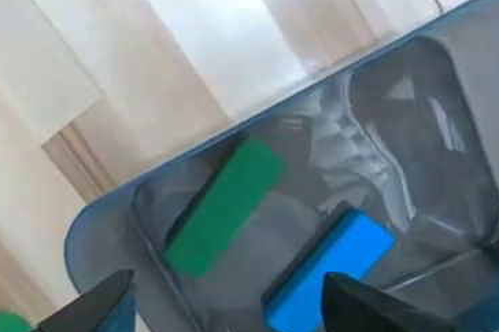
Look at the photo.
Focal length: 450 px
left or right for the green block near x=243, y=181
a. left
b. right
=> b
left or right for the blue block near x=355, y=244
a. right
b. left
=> a
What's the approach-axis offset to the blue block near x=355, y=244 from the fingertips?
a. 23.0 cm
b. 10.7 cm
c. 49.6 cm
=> b
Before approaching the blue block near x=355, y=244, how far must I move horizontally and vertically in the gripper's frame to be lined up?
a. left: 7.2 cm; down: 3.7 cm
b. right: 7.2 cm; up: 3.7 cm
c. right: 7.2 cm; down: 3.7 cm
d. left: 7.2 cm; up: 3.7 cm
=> c
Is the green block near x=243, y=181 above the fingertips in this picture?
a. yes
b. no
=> a
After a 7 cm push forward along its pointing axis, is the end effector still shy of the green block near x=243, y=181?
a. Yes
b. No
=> a
